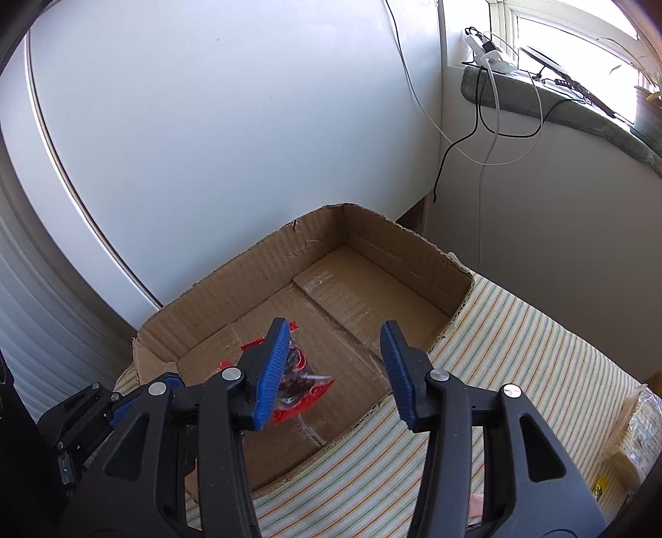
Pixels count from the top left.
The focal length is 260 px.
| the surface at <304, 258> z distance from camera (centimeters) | 27.5 |
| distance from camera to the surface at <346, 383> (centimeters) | 19.0 |
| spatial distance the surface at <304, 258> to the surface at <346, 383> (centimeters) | 13.9 |
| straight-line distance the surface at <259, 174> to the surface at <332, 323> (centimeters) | 17.2 |
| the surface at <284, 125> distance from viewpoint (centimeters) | 24.7 |
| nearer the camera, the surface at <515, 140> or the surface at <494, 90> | surface at <494, 90> |
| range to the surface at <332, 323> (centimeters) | 23.3 |
